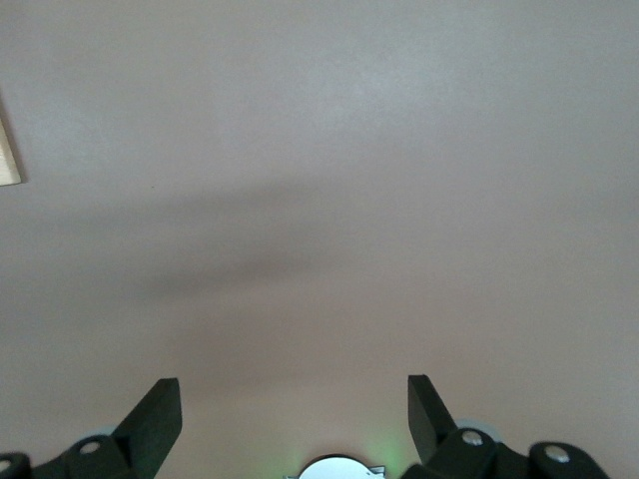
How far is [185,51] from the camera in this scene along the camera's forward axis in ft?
1.68

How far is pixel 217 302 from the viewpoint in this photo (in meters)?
0.61

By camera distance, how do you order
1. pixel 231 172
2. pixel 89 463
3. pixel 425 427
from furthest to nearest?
pixel 231 172, pixel 425 427, pixel 89 463

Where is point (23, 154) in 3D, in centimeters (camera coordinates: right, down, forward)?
(-42.5, -12.4, 54.5)

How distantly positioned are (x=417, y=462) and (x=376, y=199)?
0.50 meters

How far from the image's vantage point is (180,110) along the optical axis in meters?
0.53

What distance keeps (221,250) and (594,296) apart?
0.60 meters

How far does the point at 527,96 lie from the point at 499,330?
0.36 metres

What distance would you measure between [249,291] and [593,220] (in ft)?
1.78

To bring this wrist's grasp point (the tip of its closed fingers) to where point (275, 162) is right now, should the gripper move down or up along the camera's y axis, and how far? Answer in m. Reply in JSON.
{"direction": "up", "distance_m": 0.173}

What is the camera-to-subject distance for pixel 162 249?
58.8 centimetres

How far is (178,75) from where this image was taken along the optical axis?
0.52 meters

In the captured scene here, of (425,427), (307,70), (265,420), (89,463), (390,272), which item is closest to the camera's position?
(89,463)

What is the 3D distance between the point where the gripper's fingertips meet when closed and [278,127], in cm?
43.9

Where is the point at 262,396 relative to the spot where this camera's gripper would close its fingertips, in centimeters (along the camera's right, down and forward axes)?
(-9.2, 20.8, 49.9)

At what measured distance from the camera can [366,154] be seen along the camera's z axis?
0.55 m

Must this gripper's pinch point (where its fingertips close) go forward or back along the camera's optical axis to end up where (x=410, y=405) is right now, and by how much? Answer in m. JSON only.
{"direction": "back", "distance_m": 0.021}

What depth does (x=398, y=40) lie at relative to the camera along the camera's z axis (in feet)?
1.68

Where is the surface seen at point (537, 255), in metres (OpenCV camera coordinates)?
(0.336, 0.023, 0.599)

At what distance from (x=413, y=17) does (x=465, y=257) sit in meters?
0.35

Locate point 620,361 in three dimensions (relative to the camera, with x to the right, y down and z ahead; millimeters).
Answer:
(510, 206, 654)

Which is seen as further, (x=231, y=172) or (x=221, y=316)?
(x=221, y=316)

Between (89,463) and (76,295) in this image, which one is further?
(76,295)

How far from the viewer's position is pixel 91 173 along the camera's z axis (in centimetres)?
55.4

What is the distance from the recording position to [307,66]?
51.9 centimetres

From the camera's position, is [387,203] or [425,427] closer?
[425,427]

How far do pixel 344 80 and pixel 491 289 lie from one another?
0.39 metres
